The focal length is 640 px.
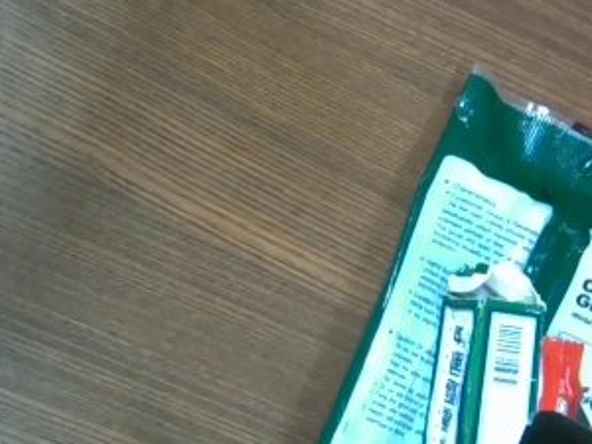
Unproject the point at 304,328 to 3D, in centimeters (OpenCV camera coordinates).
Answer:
(0.3, 4.5, 27.5)

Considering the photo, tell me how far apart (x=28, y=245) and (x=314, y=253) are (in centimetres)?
12.0

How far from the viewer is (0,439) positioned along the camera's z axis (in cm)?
24.0

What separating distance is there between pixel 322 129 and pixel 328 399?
0.380ft

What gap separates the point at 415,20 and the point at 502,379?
0.159m

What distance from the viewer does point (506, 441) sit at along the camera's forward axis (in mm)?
250

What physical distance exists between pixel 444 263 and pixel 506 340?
4.2cm

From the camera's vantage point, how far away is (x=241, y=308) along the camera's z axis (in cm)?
26.9

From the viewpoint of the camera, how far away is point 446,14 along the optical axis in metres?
0.305

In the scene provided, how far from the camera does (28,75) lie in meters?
0.254

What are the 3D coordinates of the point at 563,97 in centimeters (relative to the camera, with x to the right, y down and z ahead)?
(12.0, -5.7, 31.6)

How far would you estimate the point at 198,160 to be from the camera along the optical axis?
27.0 cm

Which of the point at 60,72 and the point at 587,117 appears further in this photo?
the point at 587,117

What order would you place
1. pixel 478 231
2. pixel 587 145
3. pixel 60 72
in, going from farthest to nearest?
pixel 587 145
pixel 478 231
pixel 60 72

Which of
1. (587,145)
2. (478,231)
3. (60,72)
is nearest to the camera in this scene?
(60,72)

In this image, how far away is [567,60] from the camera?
31.8 cm

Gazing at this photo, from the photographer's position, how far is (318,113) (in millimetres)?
285

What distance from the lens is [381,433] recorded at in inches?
10.41

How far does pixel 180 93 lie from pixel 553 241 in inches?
6.73

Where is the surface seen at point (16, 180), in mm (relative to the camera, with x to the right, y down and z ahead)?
(-115, -17, 250)

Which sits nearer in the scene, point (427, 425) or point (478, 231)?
point (427, 425)

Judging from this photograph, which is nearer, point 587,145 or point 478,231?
point 478,231

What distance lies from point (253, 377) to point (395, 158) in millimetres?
114
